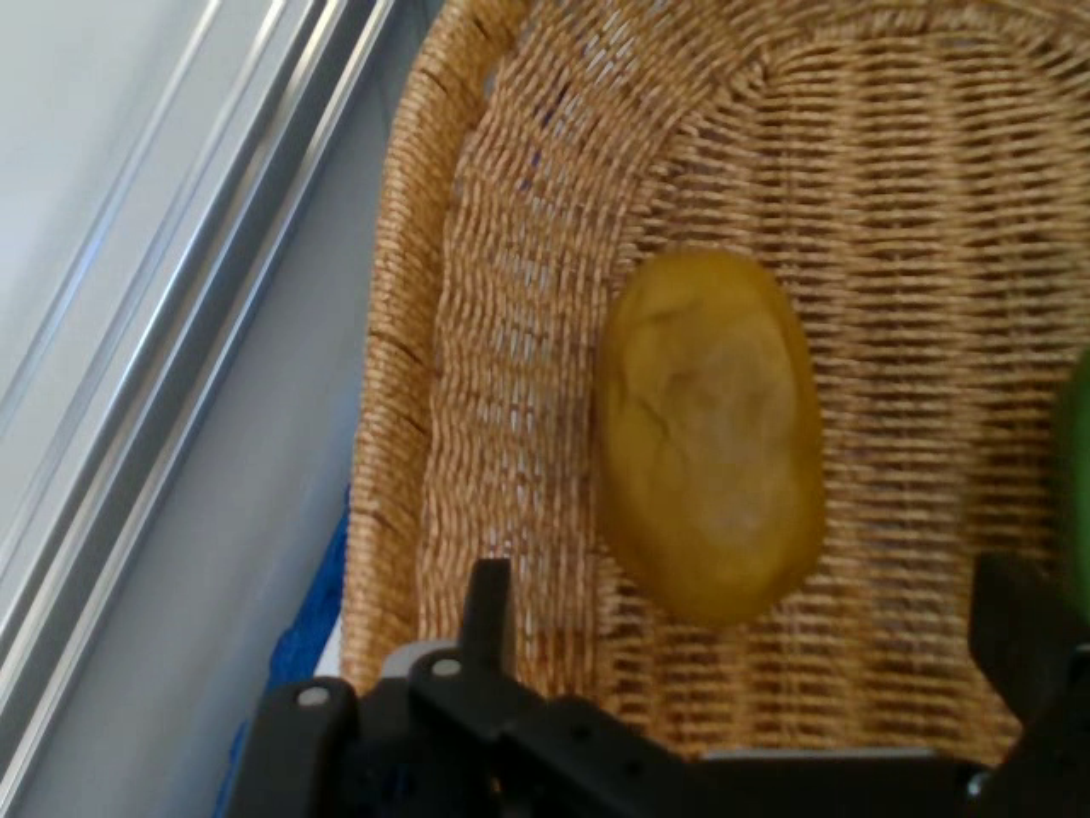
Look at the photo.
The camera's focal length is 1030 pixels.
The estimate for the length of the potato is 9.1 cm.
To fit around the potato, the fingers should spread 5.3 cm.
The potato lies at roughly 23.6 cm from the camera.
